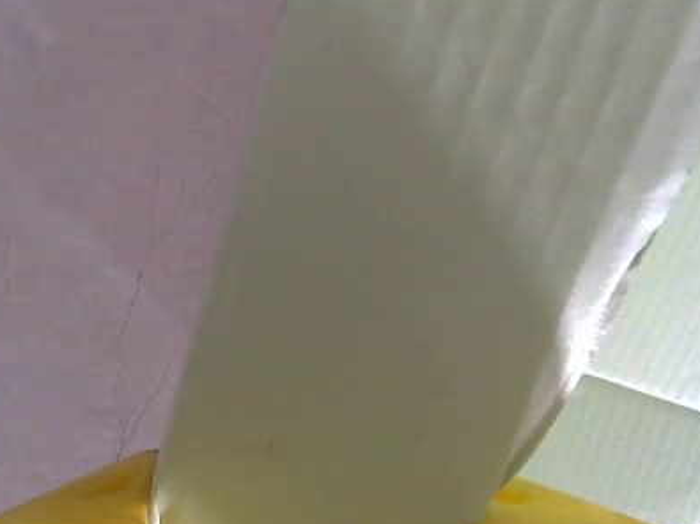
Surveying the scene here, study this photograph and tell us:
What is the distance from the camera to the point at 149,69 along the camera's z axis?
0.518ft

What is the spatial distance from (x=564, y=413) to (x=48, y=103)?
0.497 ft

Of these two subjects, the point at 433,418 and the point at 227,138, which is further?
the point at 227,138

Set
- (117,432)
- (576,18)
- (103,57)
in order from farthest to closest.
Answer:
1. (117,432)
2. (103,57)
3. (576,18)

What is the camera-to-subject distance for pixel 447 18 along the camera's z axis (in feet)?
0.197

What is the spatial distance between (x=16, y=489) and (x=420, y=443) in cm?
16.1

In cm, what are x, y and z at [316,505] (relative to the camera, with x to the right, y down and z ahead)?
(-0.4, 2.5, 7.3)

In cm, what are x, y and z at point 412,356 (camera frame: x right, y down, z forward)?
(0.6, 0.9, 6.8)

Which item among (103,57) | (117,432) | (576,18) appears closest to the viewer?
(576,18)

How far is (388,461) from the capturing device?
71mm

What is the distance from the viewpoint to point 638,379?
0.184 meters

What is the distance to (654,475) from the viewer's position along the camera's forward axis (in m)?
0.190

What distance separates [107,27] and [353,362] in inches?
4.78

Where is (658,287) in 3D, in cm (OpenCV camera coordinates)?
(7.6, 0.6, 17.8)

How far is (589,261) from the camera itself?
2.58 inches

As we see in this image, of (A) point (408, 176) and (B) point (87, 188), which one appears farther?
(B) point (87, 188)

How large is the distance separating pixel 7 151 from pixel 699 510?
20.0cm

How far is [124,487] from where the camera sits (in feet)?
0.262

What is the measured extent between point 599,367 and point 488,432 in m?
0.123

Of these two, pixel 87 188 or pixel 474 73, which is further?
pixel 87 188

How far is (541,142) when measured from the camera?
0.063 meters

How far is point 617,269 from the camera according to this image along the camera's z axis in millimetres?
66

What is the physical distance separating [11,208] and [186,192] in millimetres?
45
